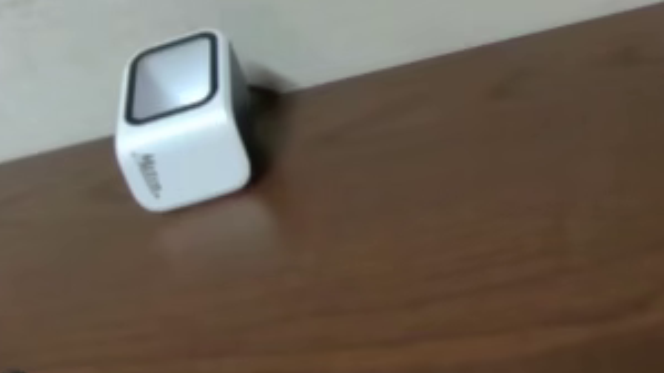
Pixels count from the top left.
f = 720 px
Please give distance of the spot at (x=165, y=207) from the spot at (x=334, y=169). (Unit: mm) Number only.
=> 126
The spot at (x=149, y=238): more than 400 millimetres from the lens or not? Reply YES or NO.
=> YES
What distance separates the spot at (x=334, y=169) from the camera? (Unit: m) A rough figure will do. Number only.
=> 0.51
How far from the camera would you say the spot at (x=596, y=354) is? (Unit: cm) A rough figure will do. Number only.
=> 30
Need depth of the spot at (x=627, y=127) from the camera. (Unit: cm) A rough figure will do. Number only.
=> 43
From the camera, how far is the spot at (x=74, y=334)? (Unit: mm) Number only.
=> 447
